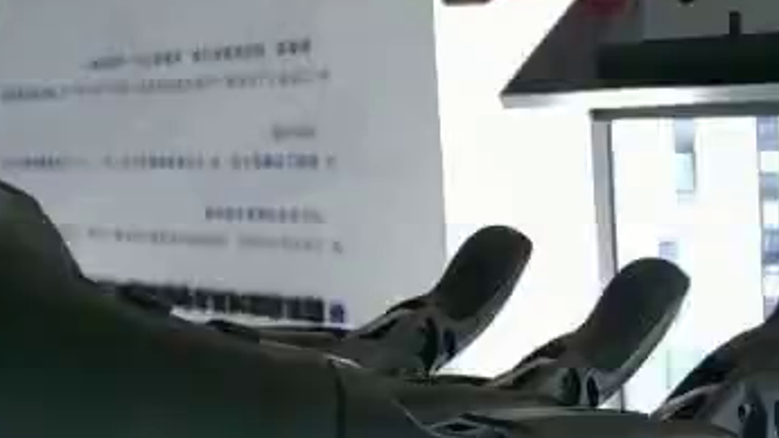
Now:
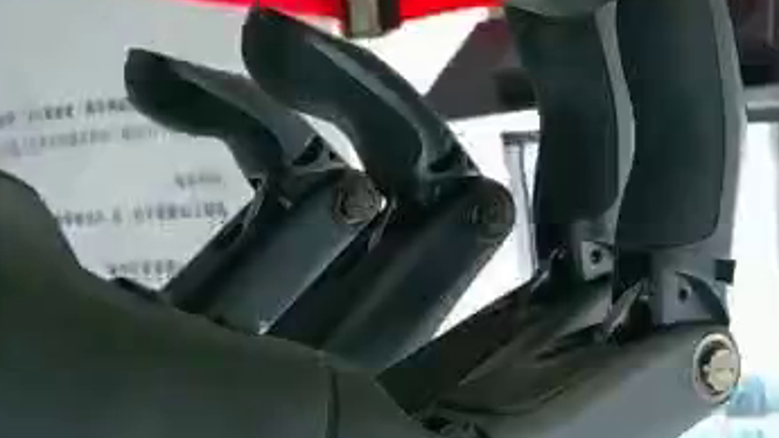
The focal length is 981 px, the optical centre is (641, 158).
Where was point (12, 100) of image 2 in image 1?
[123, 45]
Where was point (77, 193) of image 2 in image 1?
[179, 138]
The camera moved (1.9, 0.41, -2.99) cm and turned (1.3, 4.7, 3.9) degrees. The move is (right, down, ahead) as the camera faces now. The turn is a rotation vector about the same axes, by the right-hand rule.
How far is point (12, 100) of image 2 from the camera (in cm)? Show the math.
In image 1: (123, 45)
Lens distortion: small
Without the rotation = (123, 45) rotated by (-1.3, -4.7, -3.9) degrees = (10, 102)
Shift in x = 10 - 12 = -2 px, too small to triangulate
Estimated depth ≈ 350.3 cm
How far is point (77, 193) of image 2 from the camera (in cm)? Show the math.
In image 1: (179, 138)
Lens distortion: small
Without the rotation = (179, 138) rotated by (-1.3, -4.7, -3.9) degrees = (77, 196)
Shift in y = 196 - 193 = 3 px, too small to triangulate
Estimated depth ≈ 340.9 cm
